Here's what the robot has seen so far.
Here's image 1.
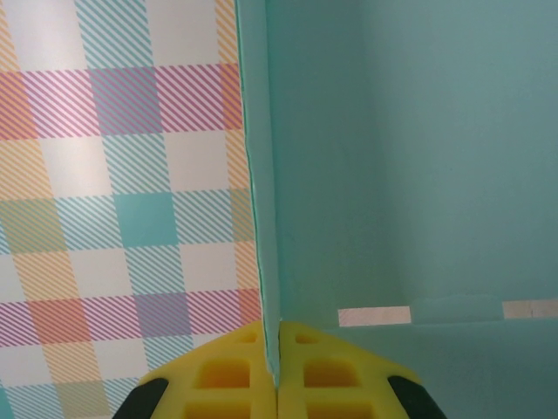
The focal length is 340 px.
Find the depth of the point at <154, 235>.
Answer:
Approx. 21.1 in
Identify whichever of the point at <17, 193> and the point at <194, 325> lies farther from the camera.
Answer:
The point at <194, 325>
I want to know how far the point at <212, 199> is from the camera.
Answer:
Approx. 20.5 in
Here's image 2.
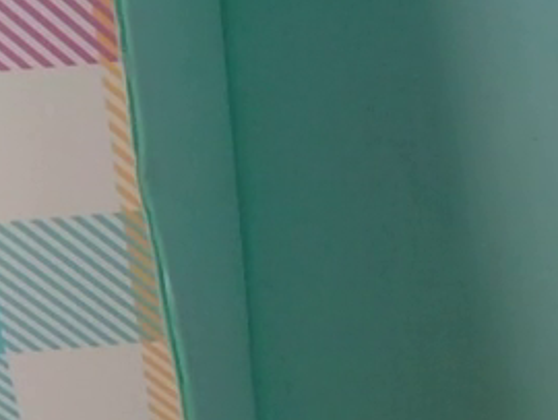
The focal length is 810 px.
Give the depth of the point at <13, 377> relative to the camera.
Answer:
Approx. 20.5 in
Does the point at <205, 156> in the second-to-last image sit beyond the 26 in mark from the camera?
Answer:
No
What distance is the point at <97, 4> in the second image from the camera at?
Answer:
Approx. 18.3 in
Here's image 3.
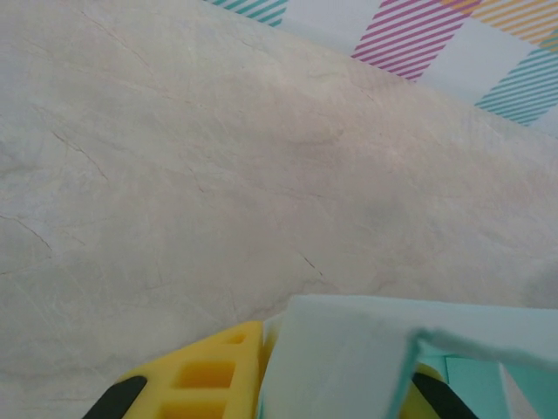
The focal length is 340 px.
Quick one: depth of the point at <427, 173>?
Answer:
Approx. 12.8 in
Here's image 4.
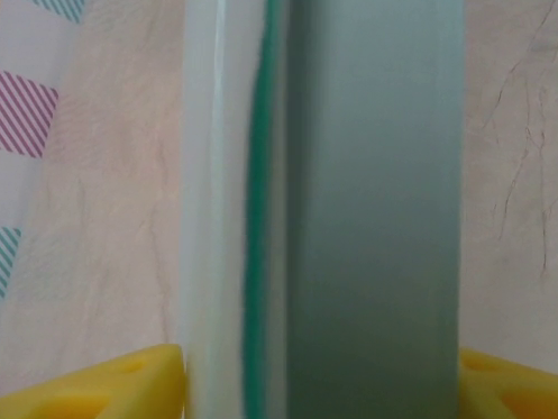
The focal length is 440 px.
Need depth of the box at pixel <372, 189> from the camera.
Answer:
Approx. 2.5 in
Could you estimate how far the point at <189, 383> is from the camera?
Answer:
Approx. 3.4 in
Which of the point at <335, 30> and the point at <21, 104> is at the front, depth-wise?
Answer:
The point at <335, 30>
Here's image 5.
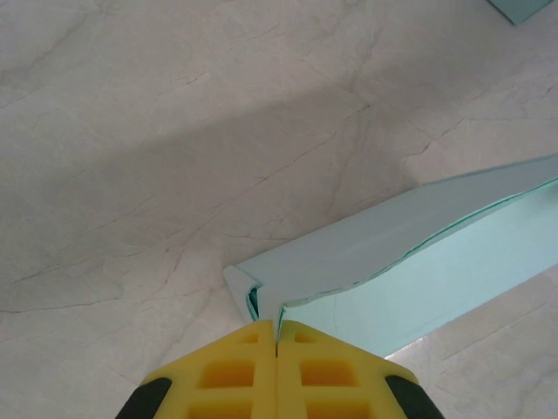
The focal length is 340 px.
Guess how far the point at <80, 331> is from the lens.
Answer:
Approx. 7.5 in
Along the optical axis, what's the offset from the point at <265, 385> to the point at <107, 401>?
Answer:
Approx. 5.0 in
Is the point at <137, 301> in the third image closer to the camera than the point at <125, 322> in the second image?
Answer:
Yes
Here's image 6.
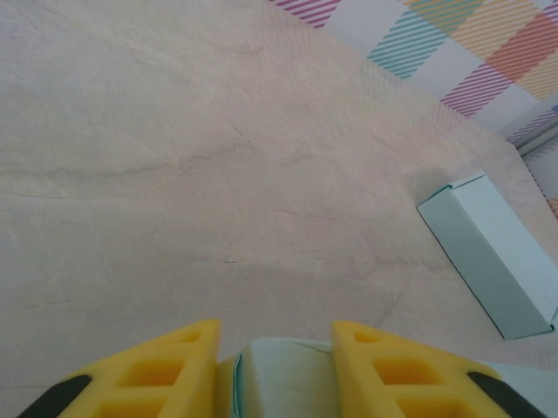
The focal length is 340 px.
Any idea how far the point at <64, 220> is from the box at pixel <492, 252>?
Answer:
Approx. 13.4 in
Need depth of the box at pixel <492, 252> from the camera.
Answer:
Approx. 12.3 in
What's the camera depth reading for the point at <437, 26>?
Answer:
Approx. 19.0 in
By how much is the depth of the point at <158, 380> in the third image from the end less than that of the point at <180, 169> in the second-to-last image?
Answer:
5.4 in
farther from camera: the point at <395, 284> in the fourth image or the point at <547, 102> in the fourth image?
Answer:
The point at <547, 102> in the fourth image
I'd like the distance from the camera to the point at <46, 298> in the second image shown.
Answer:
Approx. 20.0 in
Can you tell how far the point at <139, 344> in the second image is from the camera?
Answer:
Approx. 20.5 in
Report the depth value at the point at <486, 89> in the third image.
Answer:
Approx. 16.0 in
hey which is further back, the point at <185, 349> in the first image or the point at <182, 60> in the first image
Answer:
The point at <185, 349> in the first image
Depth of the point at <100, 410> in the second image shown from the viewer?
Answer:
Approx. 20.9 in
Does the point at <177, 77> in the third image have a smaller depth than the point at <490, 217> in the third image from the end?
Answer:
No
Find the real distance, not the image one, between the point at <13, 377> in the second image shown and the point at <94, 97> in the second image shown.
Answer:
Approx. 7.5 in
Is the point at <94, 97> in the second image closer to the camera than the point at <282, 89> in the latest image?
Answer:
No
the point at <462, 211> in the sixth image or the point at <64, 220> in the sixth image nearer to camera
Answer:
The point at <64, 220> in the sixth image
